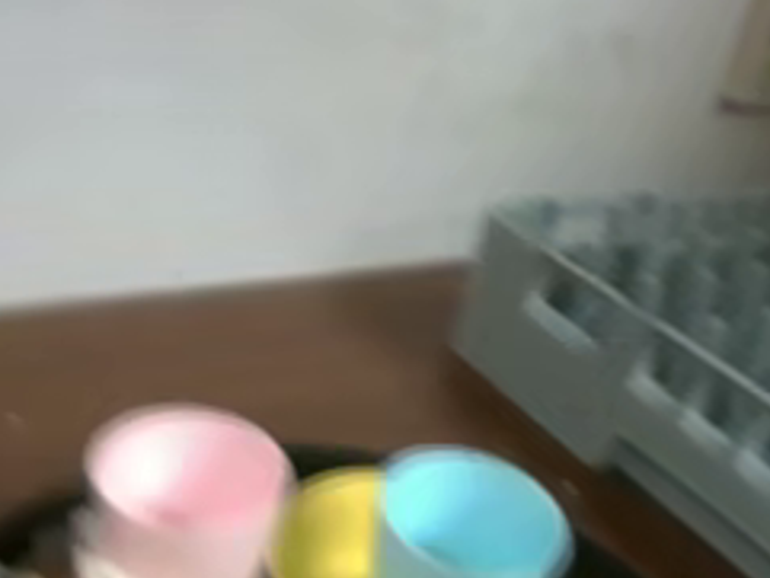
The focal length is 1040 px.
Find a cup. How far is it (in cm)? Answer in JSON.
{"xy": [474, 534], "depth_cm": 44.3}
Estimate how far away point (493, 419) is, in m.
0.69
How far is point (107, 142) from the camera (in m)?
0.64
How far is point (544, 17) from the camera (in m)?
0.78
